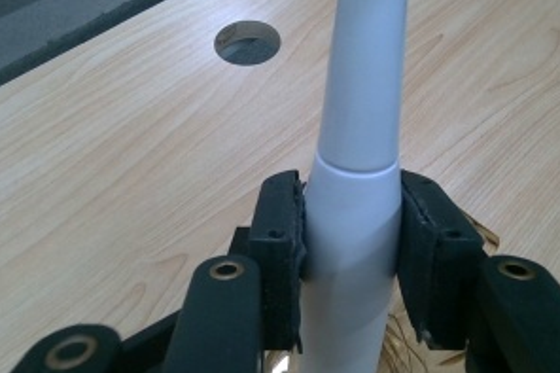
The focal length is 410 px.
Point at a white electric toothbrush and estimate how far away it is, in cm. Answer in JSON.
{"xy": [354, 180], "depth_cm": 8.6}
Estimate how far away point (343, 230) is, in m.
0.09
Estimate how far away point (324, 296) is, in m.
0.10
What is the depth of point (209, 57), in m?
0.30
